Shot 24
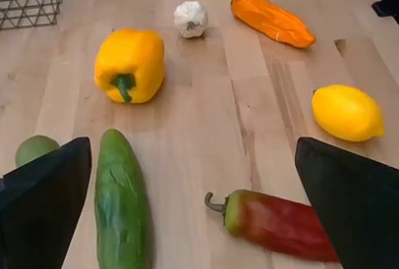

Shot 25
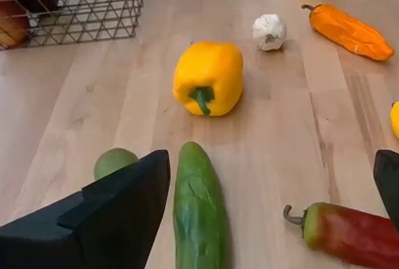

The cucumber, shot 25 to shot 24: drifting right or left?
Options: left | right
left
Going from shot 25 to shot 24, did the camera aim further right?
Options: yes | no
yes
